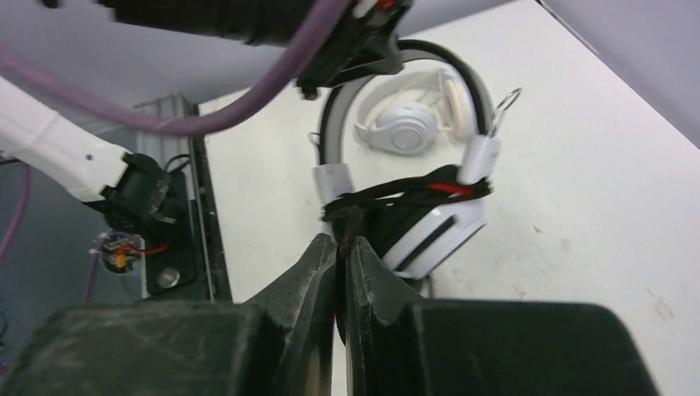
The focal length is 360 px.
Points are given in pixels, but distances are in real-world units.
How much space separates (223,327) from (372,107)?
616 mm

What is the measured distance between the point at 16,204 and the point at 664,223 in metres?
0.989

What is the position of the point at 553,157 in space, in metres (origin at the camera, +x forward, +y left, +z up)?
(0.536, -0.310, 0.061)

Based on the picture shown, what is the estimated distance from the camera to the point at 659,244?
0.455 metres

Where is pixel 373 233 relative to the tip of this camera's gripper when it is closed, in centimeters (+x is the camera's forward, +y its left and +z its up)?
(13.0, -2.3, -1.0)

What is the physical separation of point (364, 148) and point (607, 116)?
38.9cm

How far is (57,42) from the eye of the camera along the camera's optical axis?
1.821 ft

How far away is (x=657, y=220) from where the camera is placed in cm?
47.0

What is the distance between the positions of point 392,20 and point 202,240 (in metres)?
0.440

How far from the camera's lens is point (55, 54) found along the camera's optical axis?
0.568 metres

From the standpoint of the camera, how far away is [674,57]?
0.521 meters

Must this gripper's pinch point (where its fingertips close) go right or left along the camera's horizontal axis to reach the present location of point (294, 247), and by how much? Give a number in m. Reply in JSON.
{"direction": "left", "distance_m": 0.072}

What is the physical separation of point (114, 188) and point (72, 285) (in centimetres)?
21.8

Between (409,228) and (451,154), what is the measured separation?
331 millimetres

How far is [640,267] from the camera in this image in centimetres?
44.4

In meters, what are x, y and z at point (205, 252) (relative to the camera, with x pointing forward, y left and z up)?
(0.521, 0.207, -0.080)

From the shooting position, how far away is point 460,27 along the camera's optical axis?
27.77 inches

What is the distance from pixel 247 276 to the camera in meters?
0.496

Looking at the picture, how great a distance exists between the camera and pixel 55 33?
54.4 cm

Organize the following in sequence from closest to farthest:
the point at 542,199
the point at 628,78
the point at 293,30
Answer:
the point at 293,30 < the point at 542,199 < the point at 628,78

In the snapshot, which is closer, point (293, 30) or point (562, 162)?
point (293, 30)

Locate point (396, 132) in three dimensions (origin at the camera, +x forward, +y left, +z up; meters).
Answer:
(0.523, -0.072, 0.095)

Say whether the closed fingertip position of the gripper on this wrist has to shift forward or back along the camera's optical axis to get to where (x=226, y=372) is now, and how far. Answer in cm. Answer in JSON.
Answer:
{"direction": "back", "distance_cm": 11.7}

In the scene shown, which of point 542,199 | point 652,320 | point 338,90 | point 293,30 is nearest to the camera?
point 293,30

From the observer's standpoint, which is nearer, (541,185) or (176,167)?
(541,185)

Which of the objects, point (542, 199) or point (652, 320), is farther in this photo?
point (542, 199)

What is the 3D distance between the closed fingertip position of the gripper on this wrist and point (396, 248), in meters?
0.128
